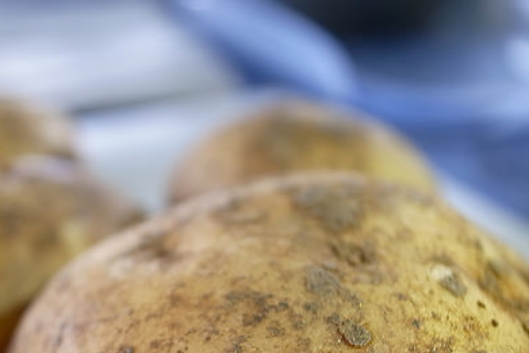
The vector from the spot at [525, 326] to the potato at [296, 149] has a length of 102mm.
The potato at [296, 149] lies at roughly 291mm from the camera.
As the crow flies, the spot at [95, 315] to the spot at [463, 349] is 65mm.
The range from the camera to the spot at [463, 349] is 197mm.
